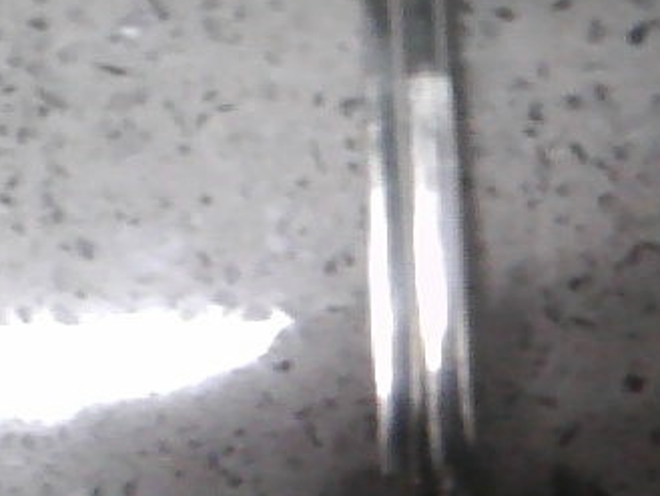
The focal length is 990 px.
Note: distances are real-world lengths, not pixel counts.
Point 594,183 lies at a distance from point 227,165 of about 4 cm.
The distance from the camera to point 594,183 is 12 cm.
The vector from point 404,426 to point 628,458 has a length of 3 cm.
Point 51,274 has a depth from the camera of 13 cm.
